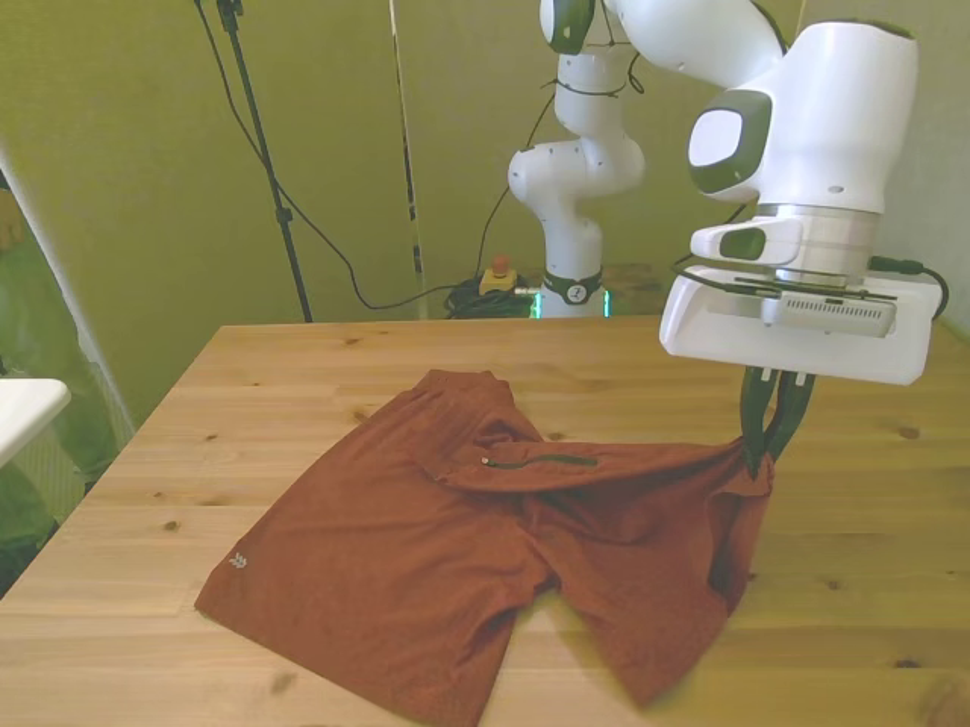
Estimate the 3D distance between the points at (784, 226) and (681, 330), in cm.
10.4
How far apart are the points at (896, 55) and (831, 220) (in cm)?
11.1
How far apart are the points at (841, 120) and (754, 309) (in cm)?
14.1
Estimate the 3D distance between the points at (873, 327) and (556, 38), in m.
0.549
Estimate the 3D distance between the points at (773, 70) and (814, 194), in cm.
11.7
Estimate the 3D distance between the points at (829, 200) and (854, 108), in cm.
6.1
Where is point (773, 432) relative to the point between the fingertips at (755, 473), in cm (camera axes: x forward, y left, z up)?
-2.0, -0.6, 3.7
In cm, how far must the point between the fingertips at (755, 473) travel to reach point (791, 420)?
5.7
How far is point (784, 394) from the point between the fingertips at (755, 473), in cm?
7.5
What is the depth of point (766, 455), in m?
0.491
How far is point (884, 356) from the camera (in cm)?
45.2
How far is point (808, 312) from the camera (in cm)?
45.6
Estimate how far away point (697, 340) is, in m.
0.471
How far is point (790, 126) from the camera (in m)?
0.428
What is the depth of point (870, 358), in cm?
45.3
